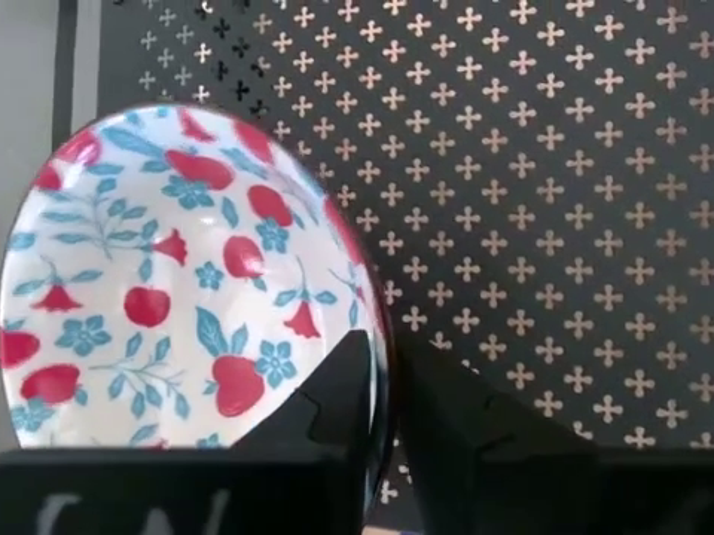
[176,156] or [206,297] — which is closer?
[176,156]

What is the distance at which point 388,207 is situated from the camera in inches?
6.00

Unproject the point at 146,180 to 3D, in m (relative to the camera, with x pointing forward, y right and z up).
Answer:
(0.135, -0.060, 0.025)

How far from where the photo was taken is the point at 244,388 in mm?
146

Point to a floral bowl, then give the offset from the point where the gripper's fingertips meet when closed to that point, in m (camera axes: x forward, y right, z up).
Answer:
(159, 268), offset (0.040, -0.069, 0.020)

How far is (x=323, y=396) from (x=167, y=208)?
94 millimetres

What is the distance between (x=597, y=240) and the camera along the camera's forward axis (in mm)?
138

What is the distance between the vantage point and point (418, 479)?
0.291ft

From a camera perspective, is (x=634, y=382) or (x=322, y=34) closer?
(x=634, y=382)

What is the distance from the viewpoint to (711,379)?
12.9 cm

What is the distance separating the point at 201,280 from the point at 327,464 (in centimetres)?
12.3

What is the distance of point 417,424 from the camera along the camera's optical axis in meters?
0.09

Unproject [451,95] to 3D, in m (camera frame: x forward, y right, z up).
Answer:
(0.149, 0.029, 0.053)

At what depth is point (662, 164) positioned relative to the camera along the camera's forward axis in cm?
13.5

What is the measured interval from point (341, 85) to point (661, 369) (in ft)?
0.41

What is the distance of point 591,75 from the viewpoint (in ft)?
0.46

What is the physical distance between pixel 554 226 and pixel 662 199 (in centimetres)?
2.9

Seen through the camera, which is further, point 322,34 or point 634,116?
point 322,34
